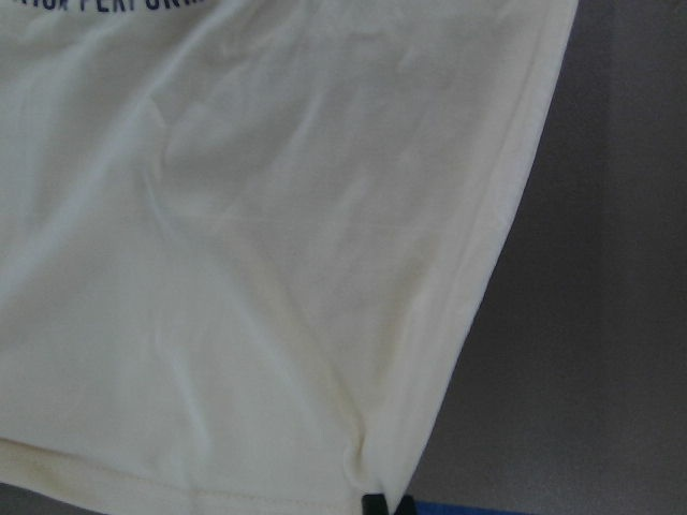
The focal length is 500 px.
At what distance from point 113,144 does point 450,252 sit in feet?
0.487

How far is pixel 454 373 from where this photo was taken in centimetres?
20.2

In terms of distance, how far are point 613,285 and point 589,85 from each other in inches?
2.99

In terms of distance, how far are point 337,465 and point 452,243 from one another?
0.104m

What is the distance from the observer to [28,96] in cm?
21.7

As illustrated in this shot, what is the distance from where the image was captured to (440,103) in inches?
7.47

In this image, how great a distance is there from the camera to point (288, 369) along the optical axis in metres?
0.210

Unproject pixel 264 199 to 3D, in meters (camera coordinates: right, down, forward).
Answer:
(-0.033, -0.023, 0.204)

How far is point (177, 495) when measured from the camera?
22.5 cm

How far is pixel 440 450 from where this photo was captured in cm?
20.6

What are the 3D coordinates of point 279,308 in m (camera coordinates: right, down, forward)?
(-0.027, 0.022, 0.209)

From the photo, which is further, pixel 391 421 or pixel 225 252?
pixel 225 252

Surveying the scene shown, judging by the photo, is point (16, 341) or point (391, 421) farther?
point (16, 341)

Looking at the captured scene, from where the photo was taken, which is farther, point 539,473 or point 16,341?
point 16,341

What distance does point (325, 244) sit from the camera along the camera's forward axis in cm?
20.3

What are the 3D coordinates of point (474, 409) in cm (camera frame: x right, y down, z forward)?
(5.3, 6.3, 20.2)

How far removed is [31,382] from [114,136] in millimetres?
122

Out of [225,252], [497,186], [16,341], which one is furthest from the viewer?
[16,341]

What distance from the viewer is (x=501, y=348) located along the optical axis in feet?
0.650

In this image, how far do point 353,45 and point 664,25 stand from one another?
0.113 metres

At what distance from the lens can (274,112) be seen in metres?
0.199

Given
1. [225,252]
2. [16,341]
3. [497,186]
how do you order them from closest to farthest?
[497,186], [225,252], [16,341]

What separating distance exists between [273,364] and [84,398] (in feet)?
0.306
